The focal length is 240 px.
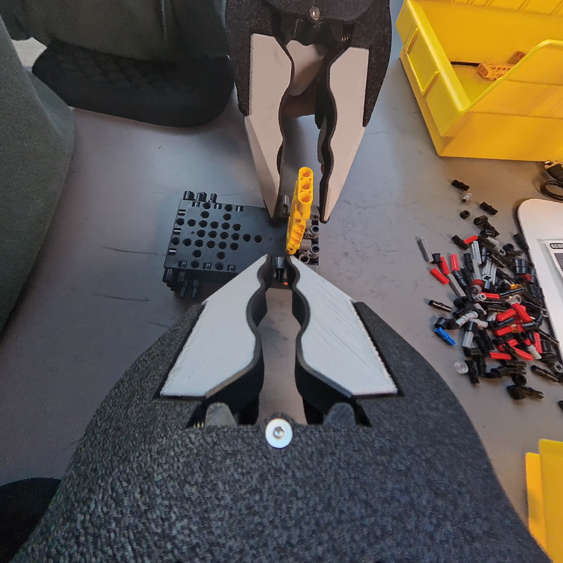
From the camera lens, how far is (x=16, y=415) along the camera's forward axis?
0.138 meters

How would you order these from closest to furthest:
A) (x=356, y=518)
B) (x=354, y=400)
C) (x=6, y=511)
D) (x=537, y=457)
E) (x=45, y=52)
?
(x=356, y=518) → (x=354, y=400) → (x=6, y=511) → (x=537, y=457) → (x=45, y=52)

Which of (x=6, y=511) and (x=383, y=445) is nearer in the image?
(x=383, y=445)

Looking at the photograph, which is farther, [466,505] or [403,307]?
[403,307]

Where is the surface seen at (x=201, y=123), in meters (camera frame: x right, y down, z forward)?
(-0.081, -0.159, 0.238)

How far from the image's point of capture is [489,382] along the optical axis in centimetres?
17.4

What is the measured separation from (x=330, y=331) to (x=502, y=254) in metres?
0.227

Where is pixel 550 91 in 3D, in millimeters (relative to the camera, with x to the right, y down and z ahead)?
(217, -153, 190)

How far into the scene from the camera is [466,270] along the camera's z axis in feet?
0.663

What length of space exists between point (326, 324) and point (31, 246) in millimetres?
208

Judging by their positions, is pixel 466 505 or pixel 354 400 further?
pixel 354 400

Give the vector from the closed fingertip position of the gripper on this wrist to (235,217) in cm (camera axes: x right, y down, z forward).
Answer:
(-3.4, -3.3, 2.2)

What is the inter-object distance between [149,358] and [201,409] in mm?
25

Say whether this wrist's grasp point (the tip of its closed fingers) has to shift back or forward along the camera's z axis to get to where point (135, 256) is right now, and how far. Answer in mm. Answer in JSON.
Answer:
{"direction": "forward", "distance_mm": 29}

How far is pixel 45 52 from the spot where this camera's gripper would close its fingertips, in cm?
32.0

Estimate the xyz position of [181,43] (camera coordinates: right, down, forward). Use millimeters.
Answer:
(-99, -236, 234)

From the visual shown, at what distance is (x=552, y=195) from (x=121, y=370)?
0.423 meters

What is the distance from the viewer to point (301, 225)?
0.440 ft

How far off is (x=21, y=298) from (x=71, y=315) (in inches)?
1.47

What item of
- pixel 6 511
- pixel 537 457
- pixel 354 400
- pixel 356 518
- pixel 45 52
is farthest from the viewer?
pixel 45 52

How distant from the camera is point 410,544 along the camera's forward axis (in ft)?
0.125

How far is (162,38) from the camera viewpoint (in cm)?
22.7

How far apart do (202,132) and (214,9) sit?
96mm

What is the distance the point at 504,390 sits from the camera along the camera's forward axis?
0.566ft

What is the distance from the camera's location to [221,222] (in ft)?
0.562

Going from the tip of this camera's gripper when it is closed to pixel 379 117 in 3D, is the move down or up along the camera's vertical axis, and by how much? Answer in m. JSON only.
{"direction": "up", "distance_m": 0.174}

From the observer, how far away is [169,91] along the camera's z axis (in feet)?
0.737
